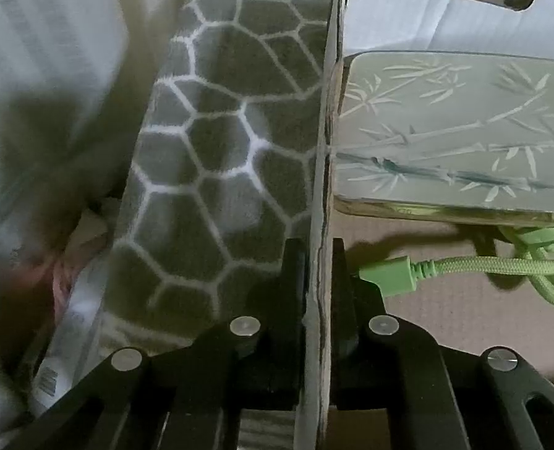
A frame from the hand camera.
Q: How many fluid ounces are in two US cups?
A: Two US cups contain 16 US fluid ounces.
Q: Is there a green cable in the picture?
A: Yes, there is.
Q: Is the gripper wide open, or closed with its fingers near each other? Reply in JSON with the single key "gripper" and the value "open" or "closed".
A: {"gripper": "closed"}
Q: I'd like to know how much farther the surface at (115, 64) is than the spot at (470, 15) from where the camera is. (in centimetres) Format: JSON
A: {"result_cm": 20.4}
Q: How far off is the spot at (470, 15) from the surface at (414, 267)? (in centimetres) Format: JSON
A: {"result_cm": 10.1}
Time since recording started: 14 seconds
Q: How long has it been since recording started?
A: 14 seconds
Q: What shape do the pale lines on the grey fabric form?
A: Hexagon-like cells
